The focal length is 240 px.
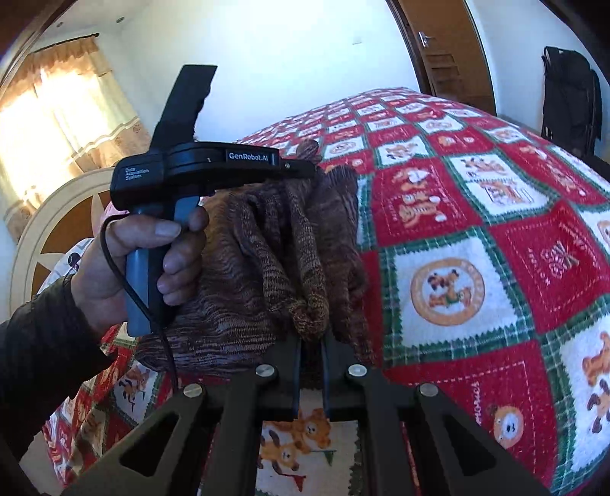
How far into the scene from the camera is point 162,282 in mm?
148

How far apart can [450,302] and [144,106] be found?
2733 millimetres

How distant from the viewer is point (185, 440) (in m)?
0.043

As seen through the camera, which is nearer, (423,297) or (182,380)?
(423,297)

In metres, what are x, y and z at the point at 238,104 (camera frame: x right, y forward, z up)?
(-0.659, 1.807, 1.518)

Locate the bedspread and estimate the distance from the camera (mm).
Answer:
(477, 237), 144 mm

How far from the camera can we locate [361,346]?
127 mm

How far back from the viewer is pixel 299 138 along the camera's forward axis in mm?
573

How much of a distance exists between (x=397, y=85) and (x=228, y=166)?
227.6cm

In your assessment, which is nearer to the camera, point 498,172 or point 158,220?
point 158,220

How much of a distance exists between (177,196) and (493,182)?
10.96 inches

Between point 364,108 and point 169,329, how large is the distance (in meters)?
0.727

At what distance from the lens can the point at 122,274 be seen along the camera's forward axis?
0.127 metres

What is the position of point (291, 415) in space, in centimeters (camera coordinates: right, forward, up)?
(-0.5, 6.4, -4.9)

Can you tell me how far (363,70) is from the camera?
1.505 m

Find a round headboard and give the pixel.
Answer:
(50, 229)

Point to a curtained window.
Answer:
[57, 126]

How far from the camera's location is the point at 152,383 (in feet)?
0.540

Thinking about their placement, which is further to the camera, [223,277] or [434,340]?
[223,277]

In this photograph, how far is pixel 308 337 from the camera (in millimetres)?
104
